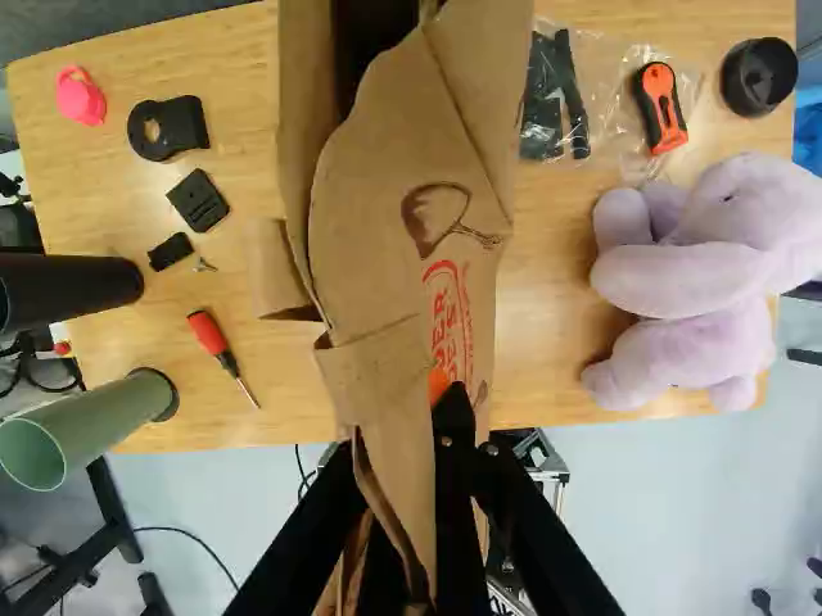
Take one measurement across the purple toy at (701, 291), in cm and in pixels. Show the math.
Physical span: about 22.7 cm
Opposite edges: (701, 387), (703, 173)
Apparent span = sqrt((703 - 701)^2 + (387 - 173)^2) = 214 px
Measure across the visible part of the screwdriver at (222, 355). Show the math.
Physical span: about 16.0 cm
Opposite edges: (195, 312), (253, 404)
Apparent span = sqrt((253 - 195)^2 + (404 - 312)^2) = 109 px
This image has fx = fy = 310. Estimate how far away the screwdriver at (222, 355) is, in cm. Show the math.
Distance from the camera = focal length * physical span / apparent span = 310 * 16.0 / 109 = 45.5 cm
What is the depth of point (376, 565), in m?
0.086
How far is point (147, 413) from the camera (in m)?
0.433
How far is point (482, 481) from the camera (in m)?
0.122
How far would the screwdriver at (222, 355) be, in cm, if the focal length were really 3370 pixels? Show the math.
Distance from the camera = focal length * physical span / apparent span = 3370 * 16.0 / 109 = 494.7 cm
